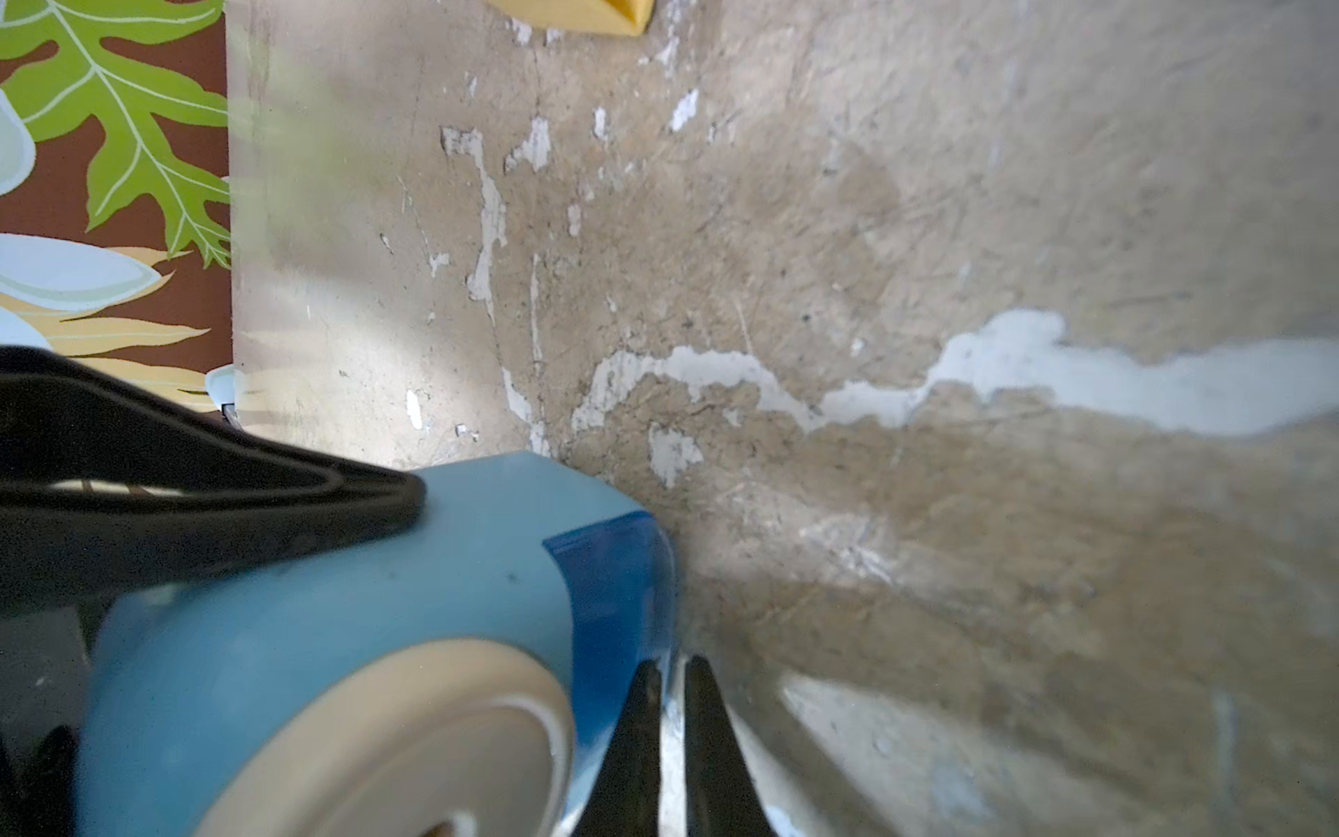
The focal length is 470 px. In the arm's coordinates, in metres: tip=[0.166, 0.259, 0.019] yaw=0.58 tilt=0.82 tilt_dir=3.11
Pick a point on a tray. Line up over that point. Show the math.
Tray: at (612, 572)
Going straight down, the gripper lands at: (669, 684)
Error right in the picture ≈ -0.007 m
Error up in the picture ≈ 0.022 m
Picture right, in the arm's axes = (cos(yaw), sin(yaw)) = (cos(0.58), sin(0.58)) = (0.836, 0.548)
Picture up, in the arm's axes = (-sin(yaw), cos(yaw)) = (-0.548, 0.836)
Move = error right · picture right + error up · picture up = -0.007 · (0.836, 0.548) + 0.022 · (-0.548, 0.836) = (-0.018, 0.015) m
Target = tip + move = (0.166, 0.259) + (-0.018, 0.015) = (0.148, 0.274) m
Length of the move = √((-0.018)² + 0.015²) = 0.023 m
Lined up before moving (within 0.02 m)? 0.023 ≥ 0.02, so no
